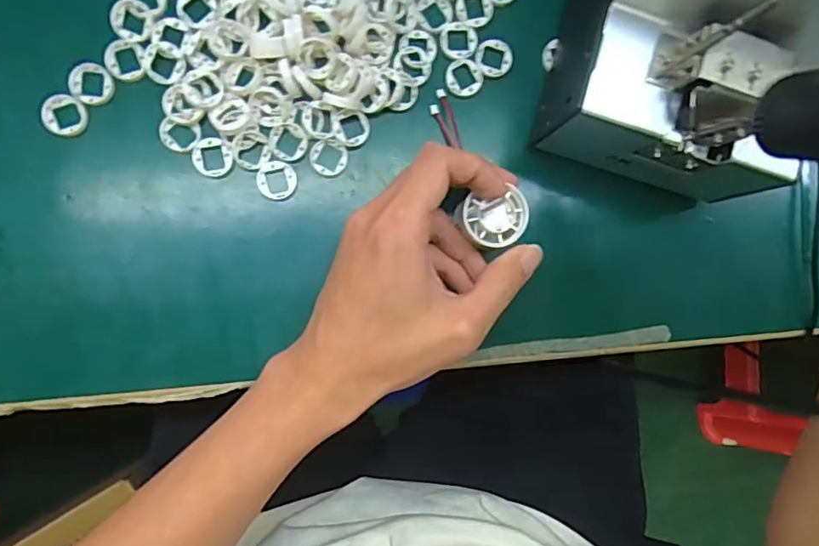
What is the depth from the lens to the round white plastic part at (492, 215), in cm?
32.4
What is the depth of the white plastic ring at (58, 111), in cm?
32.4
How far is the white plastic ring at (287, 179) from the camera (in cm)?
33.9
